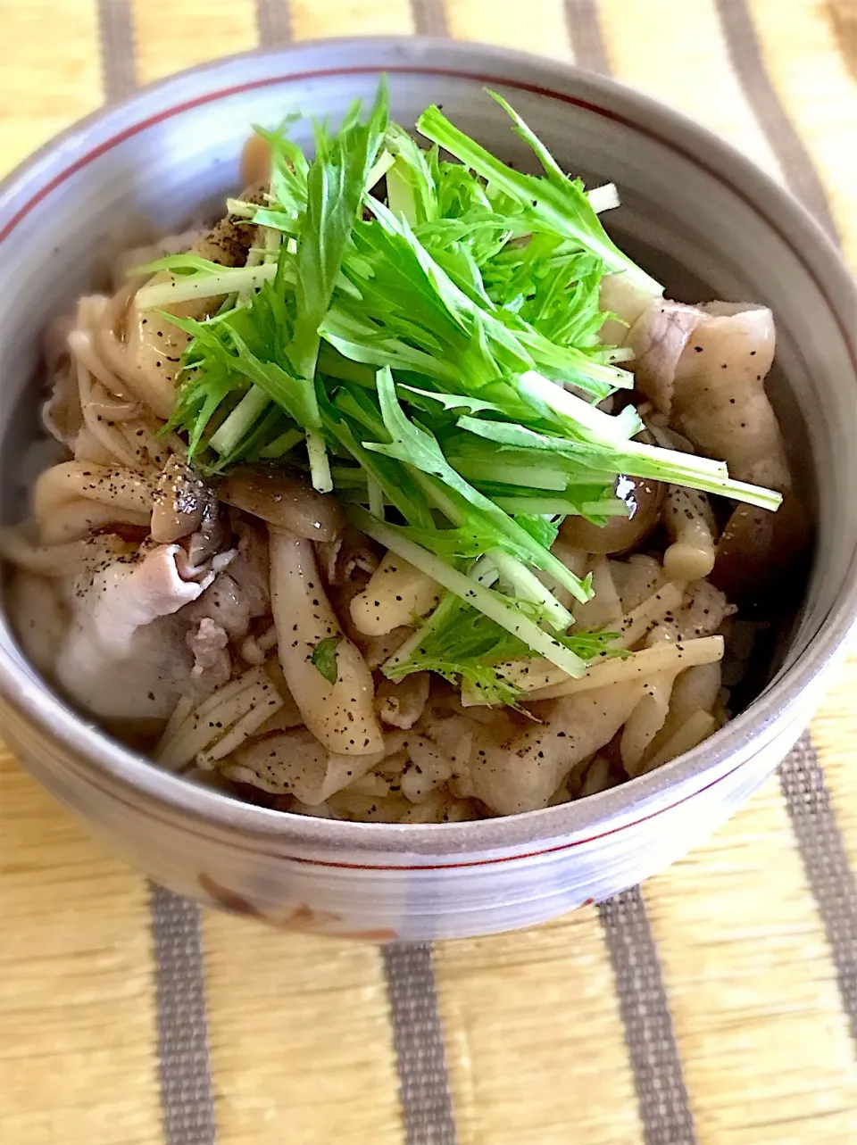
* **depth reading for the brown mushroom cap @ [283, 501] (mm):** 253
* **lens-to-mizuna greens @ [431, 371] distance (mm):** 247
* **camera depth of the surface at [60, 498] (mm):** 276
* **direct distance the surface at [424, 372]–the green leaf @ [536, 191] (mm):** 37
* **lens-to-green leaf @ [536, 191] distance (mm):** 262
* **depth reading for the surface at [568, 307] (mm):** 260
